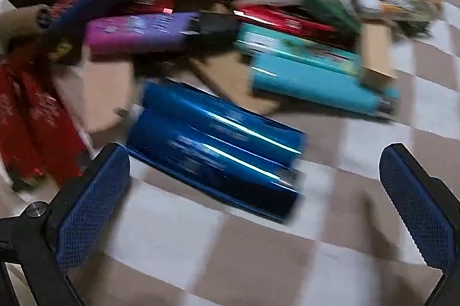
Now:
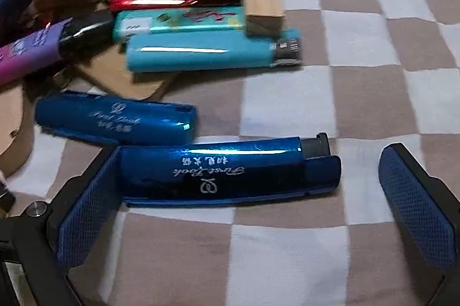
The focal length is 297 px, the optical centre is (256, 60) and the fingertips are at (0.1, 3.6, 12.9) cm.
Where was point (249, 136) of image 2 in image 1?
[344, 171]
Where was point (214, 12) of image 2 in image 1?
[330, 51]
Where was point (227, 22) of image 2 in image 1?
[341, 65]
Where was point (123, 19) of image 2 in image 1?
[247, 31]
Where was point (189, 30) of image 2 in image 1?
[310, 64]
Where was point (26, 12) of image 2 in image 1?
out of view
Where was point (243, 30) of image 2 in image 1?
[355, 78]
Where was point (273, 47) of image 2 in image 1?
[377, 100]
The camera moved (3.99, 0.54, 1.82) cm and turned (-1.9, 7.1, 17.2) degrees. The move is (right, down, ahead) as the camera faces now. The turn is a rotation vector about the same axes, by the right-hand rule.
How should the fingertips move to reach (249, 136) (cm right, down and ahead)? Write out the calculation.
In image 1: (344, 171)
Lens distortion: too large to triangulate
Depth by eye ≈ 11.5 cm
Right of the camera = (x - centre x) · depth / focal length = (249 - 256) · 11.5 / 297 = -0.3 cm
Down from the camera = (y - centre y) · depth / focal length = (136 - 60) · 11.5 / 297 = 2.9 cm
Offset = (right, down, depth) - fingertips = (-0.3, 2.9, 11.5) - (0.1, 3.6, 12.9) = (-0.4, -0.7, -1.4) cm
Is that point where the fingertips would close? yes
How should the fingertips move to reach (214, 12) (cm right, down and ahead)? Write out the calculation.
In image 1: (330, 51)
Lens distortion: small
Corrected for the turn = (330, 51) rotated by (1.9, -7.1, -17.2) degrees = (285, 26)
Shift in x = 285 - 214 = 71 px
Pixels from centre = 285 - 256 = 29 px
Depth = (focal length · move right - pixels from centre · move ahead) / shift = (297 · 3.99 - 29 · 1.82) / 71 = (1185.03 - 52.78) / 71 = 1132.25 / 71 = 15.9 cm
Right of the camera = (x - centre x) · depth / focal length = (214 - 256) · 15.9 / 297 = -2.2 cm
Down from the camera = (y - centre y) · depth / focal length = (12 - 60) · 15.9 / 297 = -2.6 cm
Offset = (right, down, depth) - fingertips = (-2.2, -2.6, 15.9) - (0.1, 3.6, 12.9) = (-2.3, -6.2, 3.0) cm
Is that point where the fingertips would close? no
